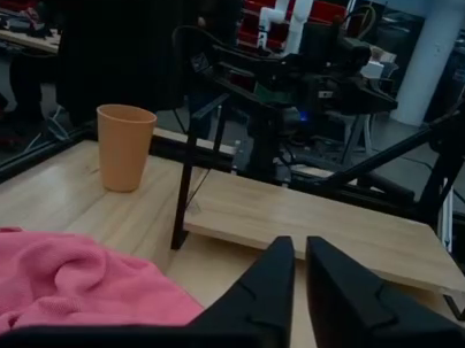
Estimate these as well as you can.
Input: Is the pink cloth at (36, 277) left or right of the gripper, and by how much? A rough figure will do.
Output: Best guess: 24 cm left.
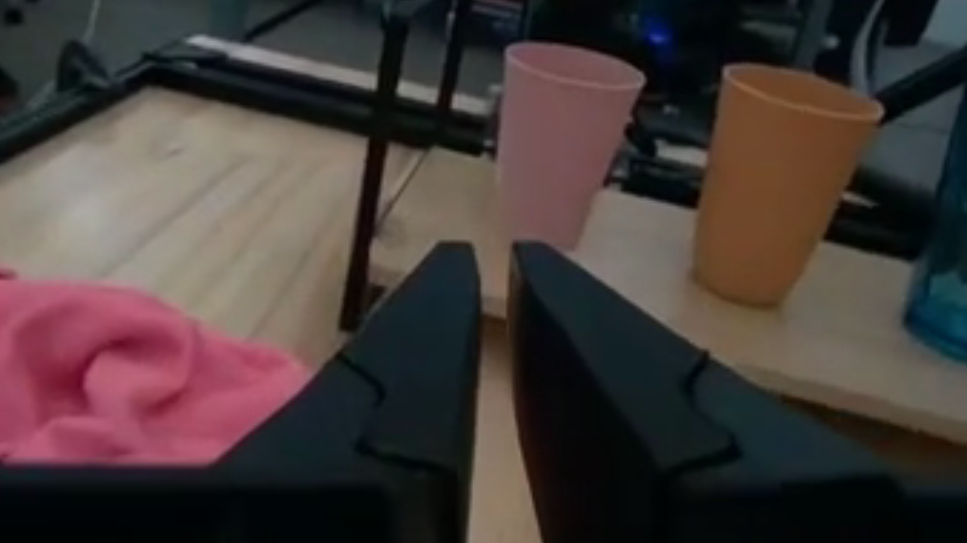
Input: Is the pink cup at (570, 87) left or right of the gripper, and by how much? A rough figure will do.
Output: Best guess: 7 cm right.
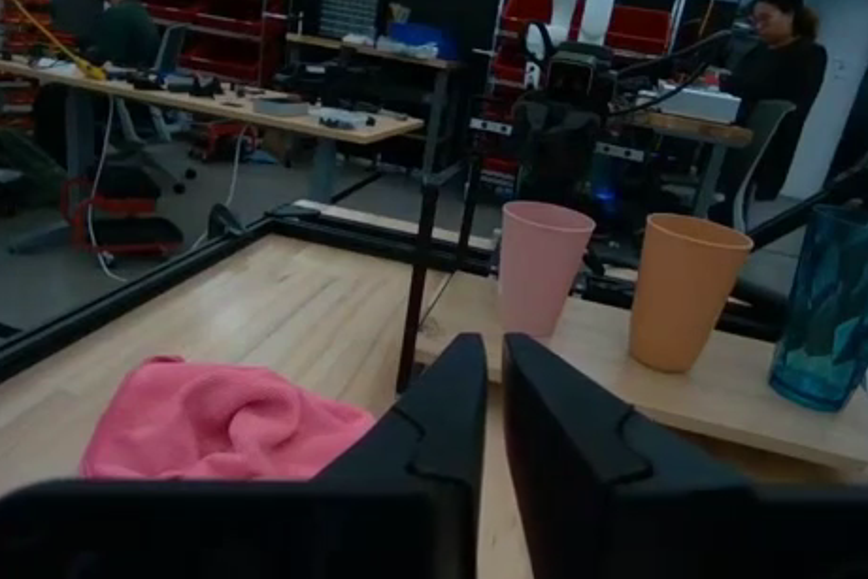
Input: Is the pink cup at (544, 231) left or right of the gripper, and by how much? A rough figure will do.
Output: Best guess: 7 cm right.
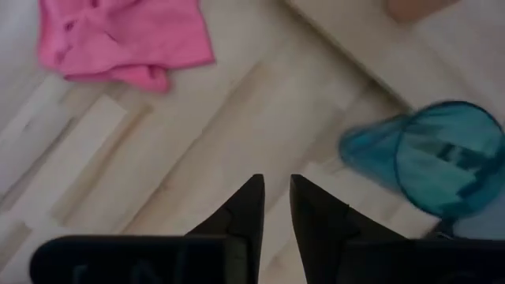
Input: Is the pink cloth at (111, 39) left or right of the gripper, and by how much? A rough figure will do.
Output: Best guess: 18 cm left.
